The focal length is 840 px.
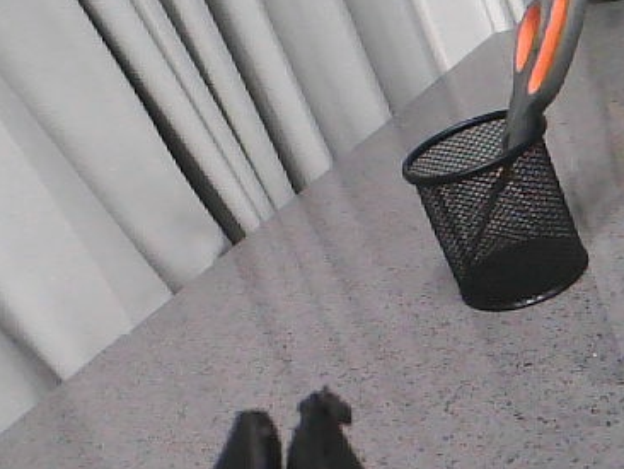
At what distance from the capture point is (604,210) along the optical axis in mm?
582

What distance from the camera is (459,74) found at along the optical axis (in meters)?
1.040

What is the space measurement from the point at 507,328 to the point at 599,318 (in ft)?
0.174

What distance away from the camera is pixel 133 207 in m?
0.794

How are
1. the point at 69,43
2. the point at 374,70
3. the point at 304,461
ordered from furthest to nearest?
1. the point at 374,70
2. the point at 69,43
3. the point at 304,461

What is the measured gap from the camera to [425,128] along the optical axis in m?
0.900

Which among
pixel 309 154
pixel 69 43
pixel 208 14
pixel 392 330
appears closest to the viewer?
pixel 392 330

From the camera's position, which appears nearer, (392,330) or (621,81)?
(392,330)

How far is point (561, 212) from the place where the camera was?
0.515m

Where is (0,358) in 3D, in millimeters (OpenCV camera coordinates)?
(-249, 100, 668)

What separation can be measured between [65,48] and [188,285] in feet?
0.784

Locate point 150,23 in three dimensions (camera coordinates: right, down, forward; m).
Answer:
(-0.151, -0.198, 0.784)

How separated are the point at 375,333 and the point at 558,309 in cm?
12.1

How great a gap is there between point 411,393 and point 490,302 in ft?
0.273

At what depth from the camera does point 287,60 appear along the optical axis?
92.2 cm

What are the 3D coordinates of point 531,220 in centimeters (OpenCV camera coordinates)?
(13.0, -0.8, 50.4)

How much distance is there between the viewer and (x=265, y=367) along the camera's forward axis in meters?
0.580

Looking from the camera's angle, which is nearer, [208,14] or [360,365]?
[360,365]

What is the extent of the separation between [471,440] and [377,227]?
0.312 metres

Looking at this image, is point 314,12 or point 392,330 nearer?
point 392,330

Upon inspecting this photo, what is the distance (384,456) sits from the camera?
0.444 meters

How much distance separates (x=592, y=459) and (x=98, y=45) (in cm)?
56.3

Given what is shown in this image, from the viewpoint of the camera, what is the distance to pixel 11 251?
0.672 metres
